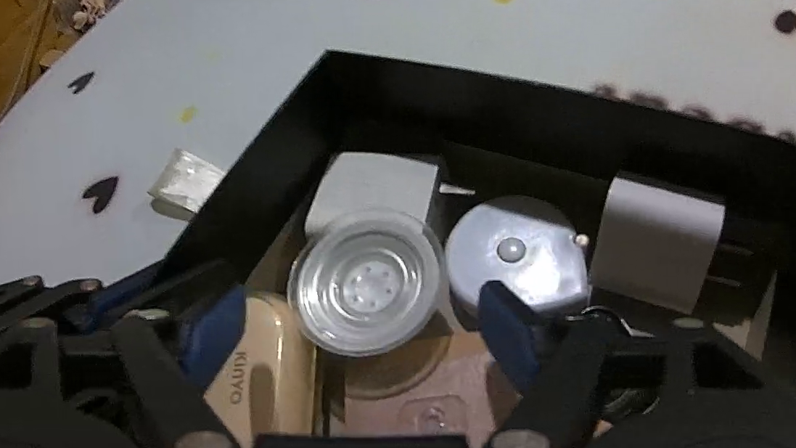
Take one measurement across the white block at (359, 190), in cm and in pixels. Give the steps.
Real size: about 5.1 cm
Opposite edges: (315, 196), (437, 181)
Size in the image = sqrt((437 - 315)^2 + (196 - 181)^2) = 123 px
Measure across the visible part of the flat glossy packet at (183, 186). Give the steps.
Real size: about 3.9 cm
Opposite edges: (165, 216), (202, 159)
Size in the image = sqrt((202 - 165)^2 + (216 - 159)^2) = 68 px
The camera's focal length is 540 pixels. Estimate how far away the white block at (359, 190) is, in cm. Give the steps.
Depth = focal length * real size / size in the image = 540 * 5.1 / 123 = 22.4 cm
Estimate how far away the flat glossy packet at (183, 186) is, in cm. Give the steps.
Depth = focal length * real size / size in the image = 540 * 3.9 / 68 = 31.0 cm
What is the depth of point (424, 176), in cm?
21.3
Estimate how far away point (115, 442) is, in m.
0.052
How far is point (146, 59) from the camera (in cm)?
41.2
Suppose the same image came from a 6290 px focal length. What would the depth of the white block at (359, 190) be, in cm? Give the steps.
Depth = focal length * real size / size in the image = 6290 * 5.1 / 123 = 260.8 cm
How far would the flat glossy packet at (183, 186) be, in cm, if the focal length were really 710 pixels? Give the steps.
Depth = focal length * real size / size in the image = 710 * 3.9 / 68 = 40.7 cm
